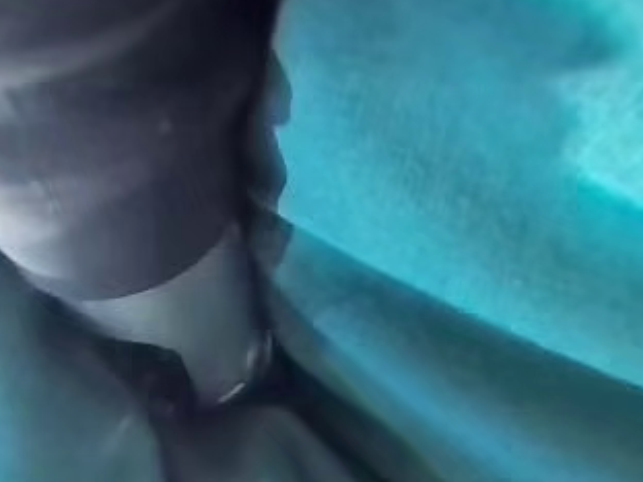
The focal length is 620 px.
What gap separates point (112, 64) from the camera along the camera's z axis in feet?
0.23

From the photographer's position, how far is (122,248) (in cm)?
7.1

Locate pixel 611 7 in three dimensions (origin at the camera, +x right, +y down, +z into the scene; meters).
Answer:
(0.033, -0.027, 0.070)

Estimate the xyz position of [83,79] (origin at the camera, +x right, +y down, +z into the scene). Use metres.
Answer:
(-0.025, -0.017, 0.064)

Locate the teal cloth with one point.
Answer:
[641,202]

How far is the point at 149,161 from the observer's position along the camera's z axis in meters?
0.07

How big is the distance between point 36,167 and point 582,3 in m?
0.06

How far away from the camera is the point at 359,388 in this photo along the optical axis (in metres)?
0.08

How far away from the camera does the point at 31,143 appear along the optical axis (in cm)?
6.5

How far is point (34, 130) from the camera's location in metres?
0.06

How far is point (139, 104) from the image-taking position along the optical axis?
0.07m

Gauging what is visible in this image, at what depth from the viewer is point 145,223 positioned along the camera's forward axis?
70mm
